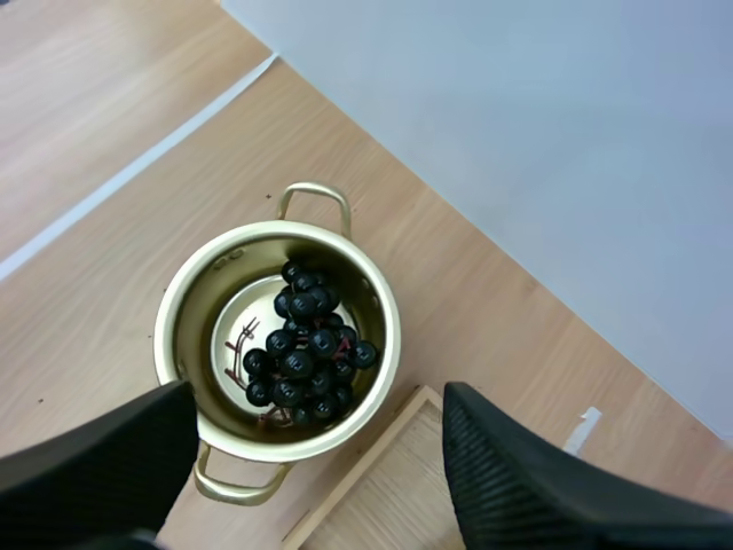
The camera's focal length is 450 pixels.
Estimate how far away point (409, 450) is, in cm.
35.0
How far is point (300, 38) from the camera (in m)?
0.40
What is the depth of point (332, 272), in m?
0.35
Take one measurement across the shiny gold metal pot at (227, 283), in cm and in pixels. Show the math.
True size ≈ 16.6 cm
Opposite edges: (204, 245), (340, 443)
Apparent size = √((340 - 204)² + (443 - 245)²) = 240 px
